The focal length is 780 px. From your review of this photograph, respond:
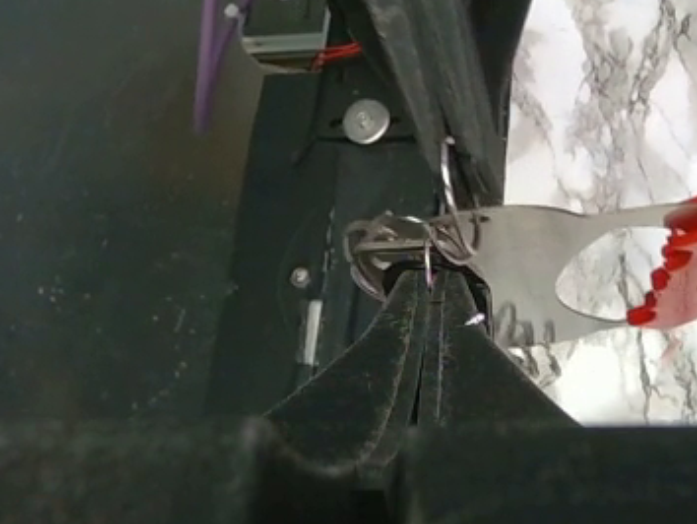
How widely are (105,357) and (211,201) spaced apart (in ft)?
0.363

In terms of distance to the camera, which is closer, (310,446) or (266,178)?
(310,446)

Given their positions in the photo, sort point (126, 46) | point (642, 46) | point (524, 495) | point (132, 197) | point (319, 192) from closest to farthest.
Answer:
point (524, 495) < point (642, 46) < point (319, 192) < point (132, 197) < point (126, 46)

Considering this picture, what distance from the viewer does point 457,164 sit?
0.478ft

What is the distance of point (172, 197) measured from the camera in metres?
0.509

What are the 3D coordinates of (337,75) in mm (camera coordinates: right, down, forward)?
(-7, -117, 483)

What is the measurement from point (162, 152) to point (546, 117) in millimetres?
250

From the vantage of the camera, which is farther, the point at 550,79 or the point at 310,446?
the point at 550,79

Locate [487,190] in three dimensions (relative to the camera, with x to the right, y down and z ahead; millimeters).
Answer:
(27, -14, 147)

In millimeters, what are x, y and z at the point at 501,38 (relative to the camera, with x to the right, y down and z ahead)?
(35, -52, 174)

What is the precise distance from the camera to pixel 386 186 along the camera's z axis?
0.455m

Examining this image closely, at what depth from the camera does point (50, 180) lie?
549 mm

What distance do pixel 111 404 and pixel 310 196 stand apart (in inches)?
6.55

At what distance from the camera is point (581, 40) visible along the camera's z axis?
0.436m

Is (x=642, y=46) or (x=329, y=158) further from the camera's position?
(x=329, y=158)

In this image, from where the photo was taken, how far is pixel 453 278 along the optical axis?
0.138 m

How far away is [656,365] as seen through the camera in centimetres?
37.5

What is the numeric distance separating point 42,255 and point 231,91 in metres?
0.160

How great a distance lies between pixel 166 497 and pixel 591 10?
0.461 metres

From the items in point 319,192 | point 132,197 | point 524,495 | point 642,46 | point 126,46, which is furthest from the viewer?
point 126,46

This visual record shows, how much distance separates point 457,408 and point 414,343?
0.024 meters

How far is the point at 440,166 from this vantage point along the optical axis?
0.144 meters

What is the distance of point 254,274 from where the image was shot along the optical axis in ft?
1.542
